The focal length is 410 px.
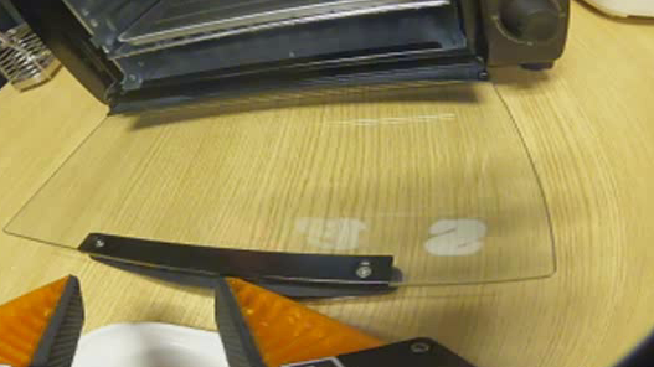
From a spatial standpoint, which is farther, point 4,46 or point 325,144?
point 4,46

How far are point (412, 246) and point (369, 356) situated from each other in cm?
13.1

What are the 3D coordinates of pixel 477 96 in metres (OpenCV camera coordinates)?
(0.117, -0.066, 0.283)

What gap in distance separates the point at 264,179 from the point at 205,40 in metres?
0.130

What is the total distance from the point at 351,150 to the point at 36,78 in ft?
1.720

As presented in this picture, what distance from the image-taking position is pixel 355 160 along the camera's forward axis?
267mm

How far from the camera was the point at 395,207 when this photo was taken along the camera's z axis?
23.7 cm

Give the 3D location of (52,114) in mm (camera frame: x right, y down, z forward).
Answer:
(-333, -97, 410)

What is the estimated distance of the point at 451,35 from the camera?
262mm

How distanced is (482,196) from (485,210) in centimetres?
1.1

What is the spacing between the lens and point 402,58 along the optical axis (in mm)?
275

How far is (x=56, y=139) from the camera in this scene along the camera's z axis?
0.367 metres

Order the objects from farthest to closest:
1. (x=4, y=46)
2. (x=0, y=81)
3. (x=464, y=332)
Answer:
(x=0, y=81) → (x=4, y=46) → (x=464, y=332)

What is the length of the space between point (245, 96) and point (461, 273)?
22.2cm

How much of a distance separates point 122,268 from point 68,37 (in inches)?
8.82

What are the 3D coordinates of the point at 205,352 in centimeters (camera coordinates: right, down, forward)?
(-5.0, 9.5, 17.6)

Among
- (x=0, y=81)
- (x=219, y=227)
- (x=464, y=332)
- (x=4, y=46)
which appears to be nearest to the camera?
(x=464, y=332)

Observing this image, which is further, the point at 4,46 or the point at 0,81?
the point at 0,81

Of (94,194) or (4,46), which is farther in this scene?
(4,46)

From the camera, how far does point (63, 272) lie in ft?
0.767

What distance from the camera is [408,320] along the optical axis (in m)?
0.188

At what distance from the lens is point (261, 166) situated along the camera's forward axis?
27.8 cm

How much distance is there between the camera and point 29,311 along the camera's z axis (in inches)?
3.71
